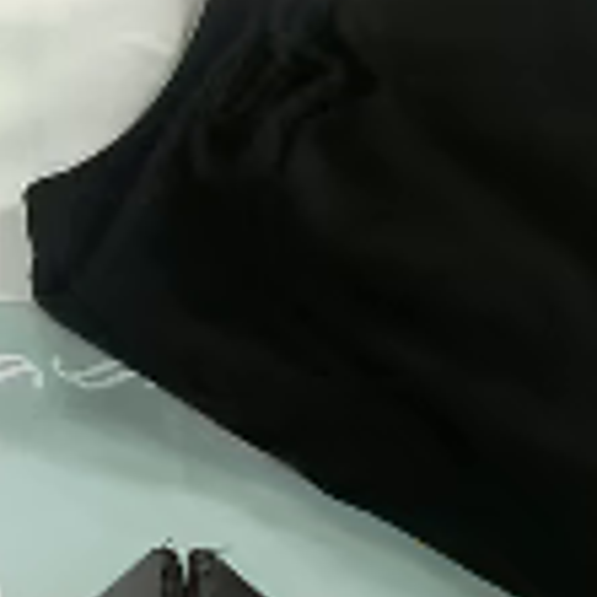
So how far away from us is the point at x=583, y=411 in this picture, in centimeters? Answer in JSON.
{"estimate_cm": 46.1}

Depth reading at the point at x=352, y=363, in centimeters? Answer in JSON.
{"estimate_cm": 40.9}

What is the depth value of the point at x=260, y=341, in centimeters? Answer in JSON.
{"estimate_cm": 39.2}

